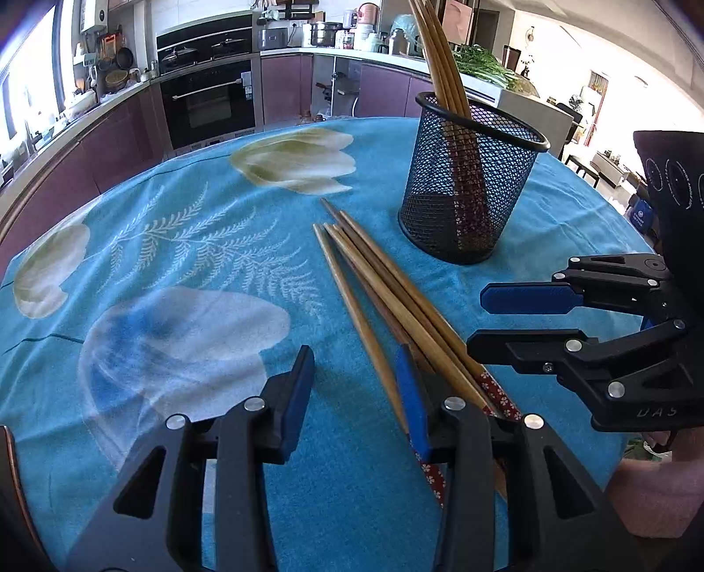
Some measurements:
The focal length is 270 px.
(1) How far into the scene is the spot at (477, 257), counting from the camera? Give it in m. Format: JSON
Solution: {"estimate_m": 0.177}
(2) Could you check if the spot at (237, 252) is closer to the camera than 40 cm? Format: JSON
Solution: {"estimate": true}
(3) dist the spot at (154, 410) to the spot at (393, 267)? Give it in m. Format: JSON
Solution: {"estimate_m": 0.161}
